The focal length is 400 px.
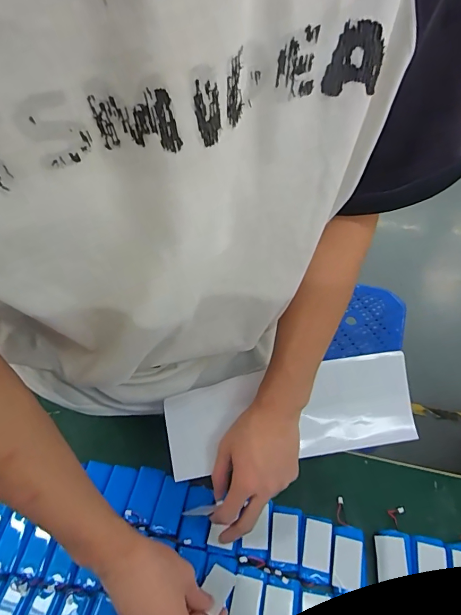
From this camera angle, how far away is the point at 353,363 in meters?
0.513

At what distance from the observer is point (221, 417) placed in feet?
1.581

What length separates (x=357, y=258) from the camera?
1.264 feet

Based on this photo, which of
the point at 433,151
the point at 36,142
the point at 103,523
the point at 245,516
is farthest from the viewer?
the point at 245,516

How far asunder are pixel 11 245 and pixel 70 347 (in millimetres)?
183

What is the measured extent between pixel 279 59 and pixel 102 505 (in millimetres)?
382

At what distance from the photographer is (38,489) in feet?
1.107

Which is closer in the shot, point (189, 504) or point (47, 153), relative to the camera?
point (47, 153)

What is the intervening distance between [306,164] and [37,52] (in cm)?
16.0

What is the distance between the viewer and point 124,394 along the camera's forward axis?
18.06 inches

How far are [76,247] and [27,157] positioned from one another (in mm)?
68

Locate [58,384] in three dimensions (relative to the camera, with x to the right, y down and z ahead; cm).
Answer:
(-20.0, 9.0, 46.6)

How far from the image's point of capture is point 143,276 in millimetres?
268

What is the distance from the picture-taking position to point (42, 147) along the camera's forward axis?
18.7 cm

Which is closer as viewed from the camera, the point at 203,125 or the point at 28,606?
the point at 203,125

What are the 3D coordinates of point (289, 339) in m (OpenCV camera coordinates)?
(0.061, 0.033, 0.411)

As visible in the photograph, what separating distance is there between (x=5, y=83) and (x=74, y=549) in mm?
367

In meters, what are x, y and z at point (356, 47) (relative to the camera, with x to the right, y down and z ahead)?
(0.066, -0.136, 0.208)

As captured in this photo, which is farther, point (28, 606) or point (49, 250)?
point (28, 606)

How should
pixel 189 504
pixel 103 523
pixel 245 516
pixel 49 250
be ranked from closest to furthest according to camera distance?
pixel 49 250 → pixel 103 523 → pixel 245 516 → pixel 189 504

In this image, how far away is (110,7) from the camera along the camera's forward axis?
153 mm

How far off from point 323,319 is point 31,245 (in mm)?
272

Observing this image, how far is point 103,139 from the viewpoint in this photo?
196 mm
